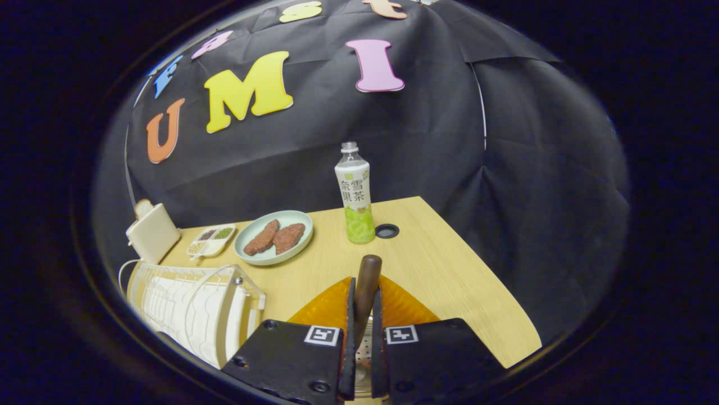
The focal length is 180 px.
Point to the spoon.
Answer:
(368,270)

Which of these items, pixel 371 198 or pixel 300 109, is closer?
pixel 300 109

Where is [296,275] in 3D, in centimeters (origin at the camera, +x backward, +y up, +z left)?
(-27.8, -13.6, 11.8)

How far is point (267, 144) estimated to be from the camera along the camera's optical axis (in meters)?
0.45

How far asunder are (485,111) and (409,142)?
0.37m

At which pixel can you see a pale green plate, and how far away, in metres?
(247, 247), 0.323 metres

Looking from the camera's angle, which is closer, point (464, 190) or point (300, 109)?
point (300, 109)

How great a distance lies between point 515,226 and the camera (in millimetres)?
473

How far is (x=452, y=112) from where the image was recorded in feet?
1.60

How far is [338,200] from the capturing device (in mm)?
573

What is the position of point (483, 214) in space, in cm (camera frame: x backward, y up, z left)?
(-64.3, -3.3, -50.2)

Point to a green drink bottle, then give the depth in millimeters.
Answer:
(355, 196), 283 millimeters

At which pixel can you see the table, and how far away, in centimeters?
[449, 270], 25.1 centimeters

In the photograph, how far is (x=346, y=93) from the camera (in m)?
0.43

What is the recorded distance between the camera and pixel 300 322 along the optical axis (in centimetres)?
7.2

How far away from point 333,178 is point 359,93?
0.32 metres

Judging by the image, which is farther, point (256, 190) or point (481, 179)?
point (481, 179)

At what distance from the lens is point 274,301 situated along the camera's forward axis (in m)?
0.22

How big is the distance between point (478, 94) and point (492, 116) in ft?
0.40

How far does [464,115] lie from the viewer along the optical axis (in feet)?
1.61

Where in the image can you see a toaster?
(151, 231)

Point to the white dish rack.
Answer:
(191, 304)

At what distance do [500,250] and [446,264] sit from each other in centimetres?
51.2
